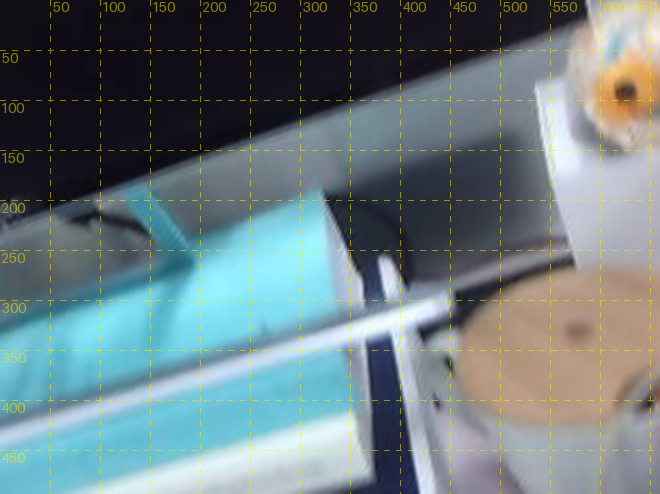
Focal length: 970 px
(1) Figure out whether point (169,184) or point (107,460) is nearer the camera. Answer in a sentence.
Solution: In the depth comparison of point (107,460) and point (169,184), the closer one is point (107,460).
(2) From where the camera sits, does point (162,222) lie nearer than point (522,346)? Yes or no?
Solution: no
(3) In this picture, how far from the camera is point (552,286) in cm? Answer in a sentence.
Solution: As far as I can tell, point (552,286) is 43.8 centimetres from the camera.
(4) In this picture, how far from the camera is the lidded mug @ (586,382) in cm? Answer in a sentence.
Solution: Seen from the camera, the lidded mug @ (586,382) lies at a depth of 38.3 centimetres.
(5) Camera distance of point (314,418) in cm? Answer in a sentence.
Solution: Measured from the camera, point (314,418) is 42.2 centimetres away.
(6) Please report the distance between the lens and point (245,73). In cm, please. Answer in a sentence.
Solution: Along the camera's viewing axis, point (245,73) is 42.3 centimetres out.
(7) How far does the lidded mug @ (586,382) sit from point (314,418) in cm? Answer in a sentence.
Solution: A straight line from point (314,418) to the lidded mug @ (586,382) would be 11.2 centimetres long.
